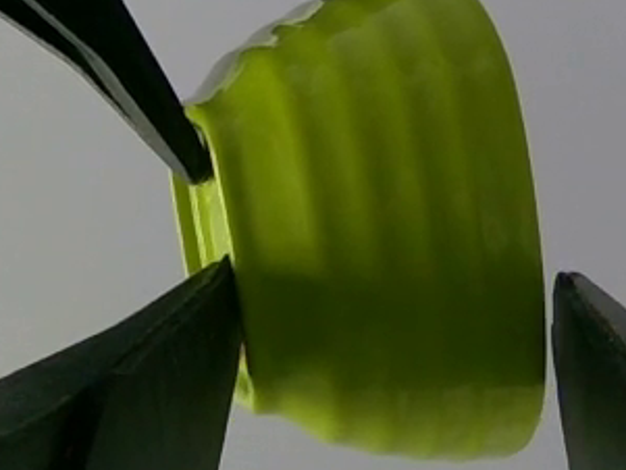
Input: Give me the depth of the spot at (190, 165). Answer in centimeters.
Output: 17 cm from the camera.
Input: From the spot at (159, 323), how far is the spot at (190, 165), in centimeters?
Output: Roughly 6 cm.
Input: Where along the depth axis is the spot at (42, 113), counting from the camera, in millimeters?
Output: Its depth is about 679 mm.
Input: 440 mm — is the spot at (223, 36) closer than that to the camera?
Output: Nope.
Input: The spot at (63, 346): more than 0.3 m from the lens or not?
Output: Yep.
